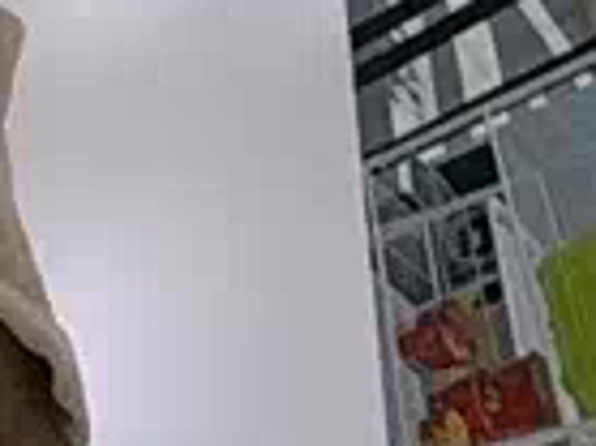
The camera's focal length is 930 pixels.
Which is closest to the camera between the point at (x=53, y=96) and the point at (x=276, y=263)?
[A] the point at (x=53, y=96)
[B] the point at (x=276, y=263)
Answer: [A]
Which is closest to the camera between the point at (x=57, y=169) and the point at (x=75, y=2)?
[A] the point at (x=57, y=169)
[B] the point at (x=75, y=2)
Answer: [A]
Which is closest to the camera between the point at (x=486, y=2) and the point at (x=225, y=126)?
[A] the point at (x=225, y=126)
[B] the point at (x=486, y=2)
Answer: [A]
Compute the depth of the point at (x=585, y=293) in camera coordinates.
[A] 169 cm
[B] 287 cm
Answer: [A]
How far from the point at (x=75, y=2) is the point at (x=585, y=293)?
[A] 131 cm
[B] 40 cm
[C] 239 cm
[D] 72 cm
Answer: [A]
